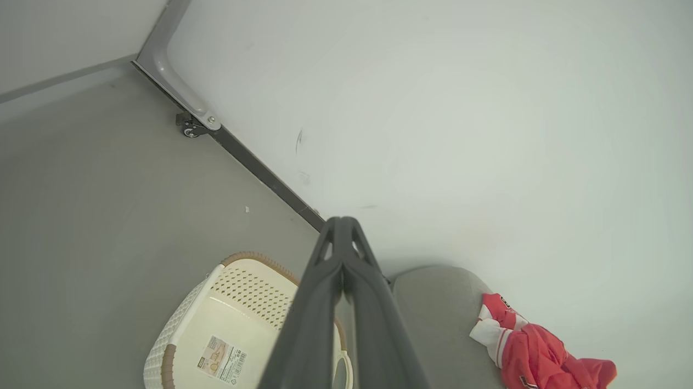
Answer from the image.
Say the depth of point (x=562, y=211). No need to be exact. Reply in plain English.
I'd say 652 mm.
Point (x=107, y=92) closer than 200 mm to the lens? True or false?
false
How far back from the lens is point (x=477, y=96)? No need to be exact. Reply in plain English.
Approximately 519 mm.
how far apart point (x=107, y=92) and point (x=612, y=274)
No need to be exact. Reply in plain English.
Somewhere around 1322 mm.
